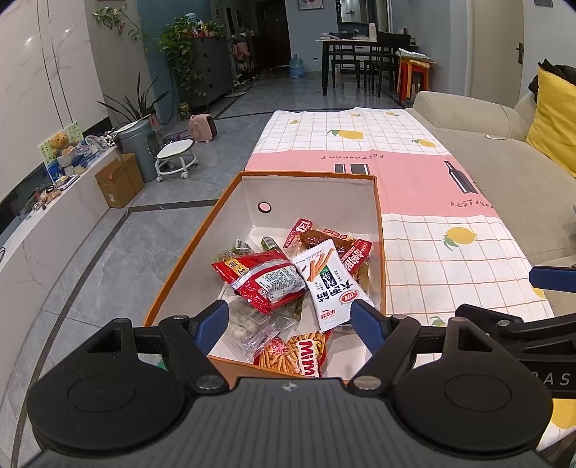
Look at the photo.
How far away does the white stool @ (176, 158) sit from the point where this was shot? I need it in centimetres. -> around 156 cm
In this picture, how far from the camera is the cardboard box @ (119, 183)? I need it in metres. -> around 1.34 m
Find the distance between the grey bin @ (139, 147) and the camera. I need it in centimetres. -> around 144 cm
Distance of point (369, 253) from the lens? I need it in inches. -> around 14 in
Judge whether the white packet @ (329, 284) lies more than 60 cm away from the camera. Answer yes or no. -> no
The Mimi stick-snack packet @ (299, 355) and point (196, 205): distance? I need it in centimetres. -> around 119 cm
